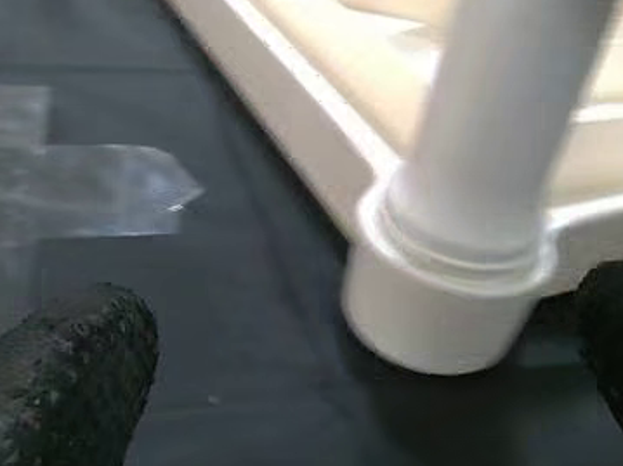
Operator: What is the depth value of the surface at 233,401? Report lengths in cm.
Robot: I'd estimate 20.2 centimetres.
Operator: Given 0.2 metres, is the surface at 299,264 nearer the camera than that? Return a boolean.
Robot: False
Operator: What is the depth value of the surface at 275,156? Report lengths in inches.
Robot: I'd say 12.0 inches.
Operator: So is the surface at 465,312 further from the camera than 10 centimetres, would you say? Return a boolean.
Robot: True
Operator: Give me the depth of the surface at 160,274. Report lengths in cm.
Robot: Around 23.7 centimetres.
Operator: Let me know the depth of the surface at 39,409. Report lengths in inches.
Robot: Around 2.6 inches.
